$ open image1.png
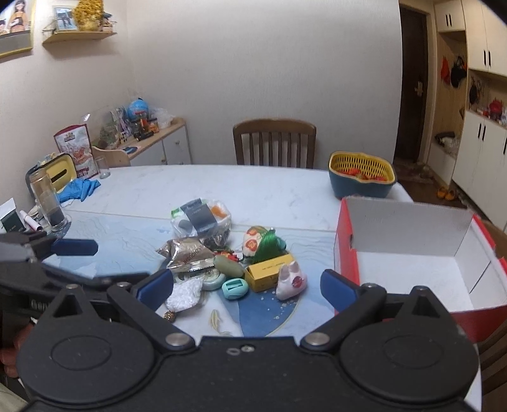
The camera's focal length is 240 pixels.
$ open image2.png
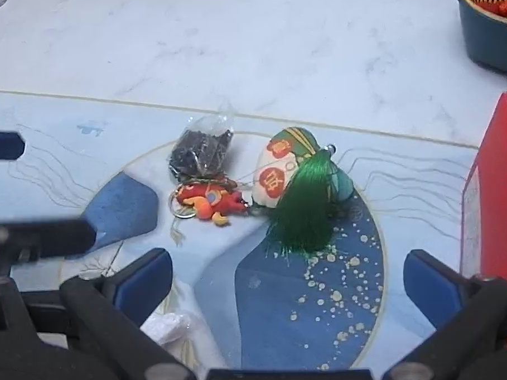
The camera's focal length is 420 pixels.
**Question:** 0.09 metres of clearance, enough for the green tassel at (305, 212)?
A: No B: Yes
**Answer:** B

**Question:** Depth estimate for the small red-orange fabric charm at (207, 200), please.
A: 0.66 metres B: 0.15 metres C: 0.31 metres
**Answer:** C

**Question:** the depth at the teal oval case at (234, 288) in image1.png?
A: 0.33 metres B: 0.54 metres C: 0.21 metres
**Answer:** A

